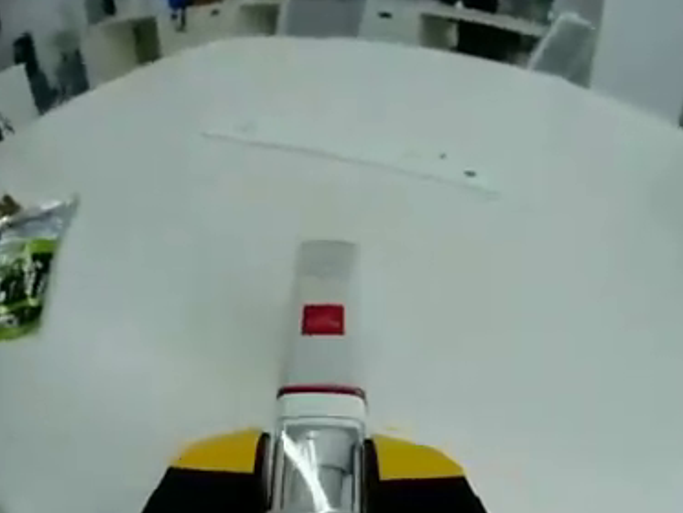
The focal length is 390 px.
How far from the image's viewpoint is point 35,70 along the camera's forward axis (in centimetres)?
272.7

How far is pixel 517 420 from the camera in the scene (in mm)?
156

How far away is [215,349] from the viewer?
18.4cm

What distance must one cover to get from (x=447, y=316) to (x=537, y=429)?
0.079 m

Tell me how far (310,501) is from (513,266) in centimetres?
20.0

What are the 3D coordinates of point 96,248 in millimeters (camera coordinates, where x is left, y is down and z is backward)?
(177, -6, -239)

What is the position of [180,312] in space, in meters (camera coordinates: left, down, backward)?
(0.089, 0.031, -0.201)

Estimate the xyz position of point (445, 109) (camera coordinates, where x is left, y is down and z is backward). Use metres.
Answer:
(-0.132, -0.183, -0.446)

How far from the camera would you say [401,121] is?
40.6 cm

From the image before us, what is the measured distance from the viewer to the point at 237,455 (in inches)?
3.46

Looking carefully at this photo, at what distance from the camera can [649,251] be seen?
9.84 inches

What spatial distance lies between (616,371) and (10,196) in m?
0.529

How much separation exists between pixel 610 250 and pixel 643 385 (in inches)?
4.85

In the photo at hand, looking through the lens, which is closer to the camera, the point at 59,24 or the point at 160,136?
the point at 160,136

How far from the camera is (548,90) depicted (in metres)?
0.587

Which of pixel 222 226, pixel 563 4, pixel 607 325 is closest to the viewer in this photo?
pixel 607 325

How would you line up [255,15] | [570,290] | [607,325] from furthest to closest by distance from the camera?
[255,15] → [570,290] → [607,325]

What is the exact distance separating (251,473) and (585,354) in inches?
7.37

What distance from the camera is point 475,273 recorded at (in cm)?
22.8

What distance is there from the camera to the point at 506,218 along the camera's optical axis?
273 mm

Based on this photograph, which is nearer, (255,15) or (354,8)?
(354,8)

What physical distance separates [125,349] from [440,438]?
0.534ft
